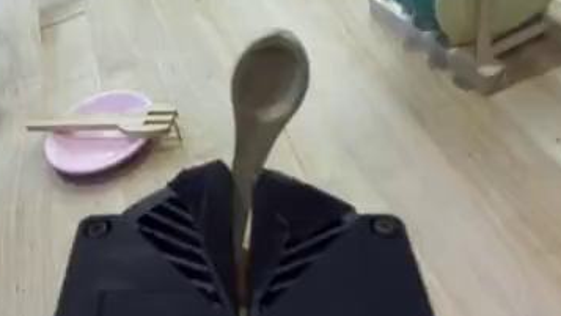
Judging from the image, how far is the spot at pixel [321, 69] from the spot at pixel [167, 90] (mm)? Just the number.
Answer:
114
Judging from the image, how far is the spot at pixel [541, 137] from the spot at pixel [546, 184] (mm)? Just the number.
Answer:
34
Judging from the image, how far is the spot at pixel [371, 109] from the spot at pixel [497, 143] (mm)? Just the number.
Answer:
77
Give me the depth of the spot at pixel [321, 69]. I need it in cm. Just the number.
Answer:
40.3
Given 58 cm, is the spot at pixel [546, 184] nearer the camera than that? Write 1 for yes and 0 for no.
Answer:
1
